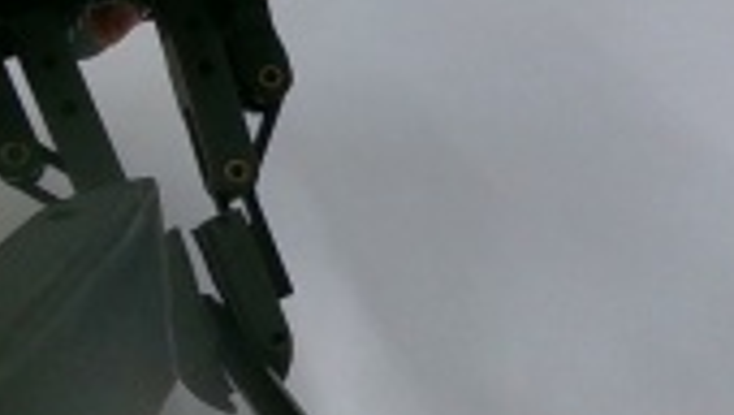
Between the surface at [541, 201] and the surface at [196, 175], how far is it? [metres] 0.14 metres
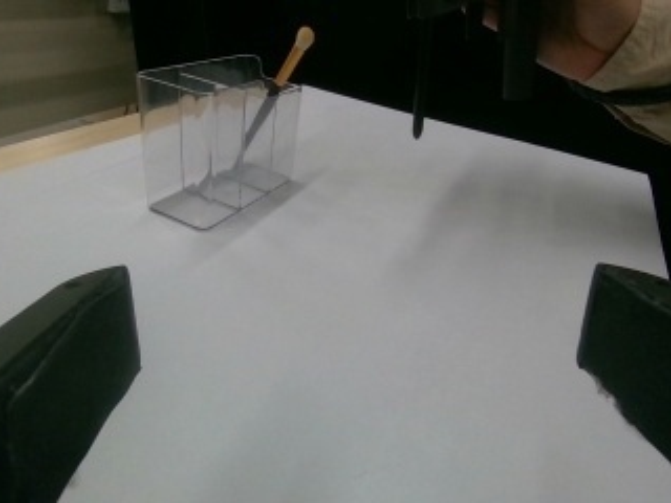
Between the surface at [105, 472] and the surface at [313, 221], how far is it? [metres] 0.23 metres
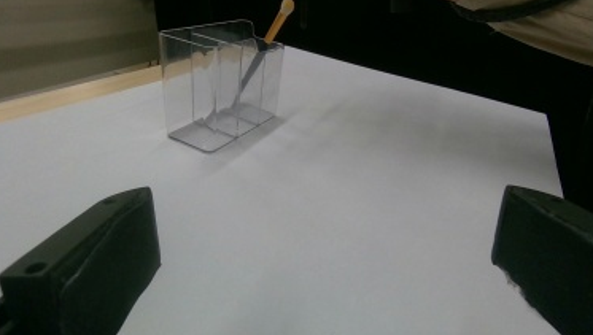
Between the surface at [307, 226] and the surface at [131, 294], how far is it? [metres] 0.19 metres
